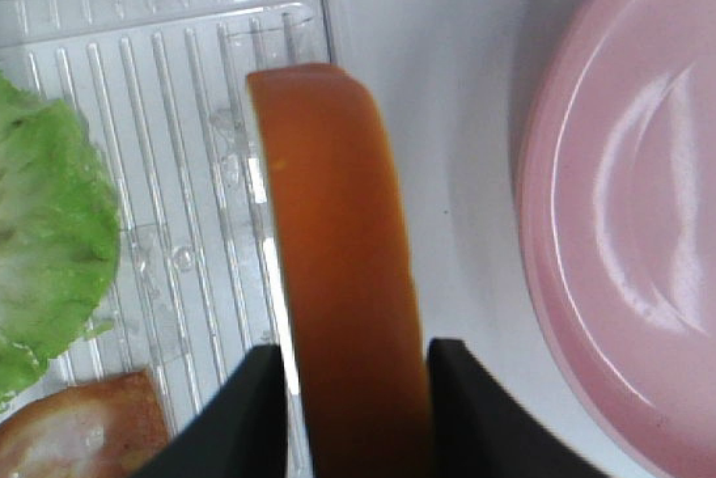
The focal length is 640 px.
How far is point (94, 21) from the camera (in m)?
0.216
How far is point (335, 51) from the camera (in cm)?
21.5
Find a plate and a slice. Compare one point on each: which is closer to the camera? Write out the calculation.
Plate: pixel (644, 186), depth ≈ 21.5 cm
Slice: pixel (344, 252), depth ≈ 8.8 cm
Comparison: 8.8 < 21.5
Answer: slice
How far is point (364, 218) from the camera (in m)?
0.090
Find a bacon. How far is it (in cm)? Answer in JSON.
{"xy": [77, 441], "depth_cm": 23.2}
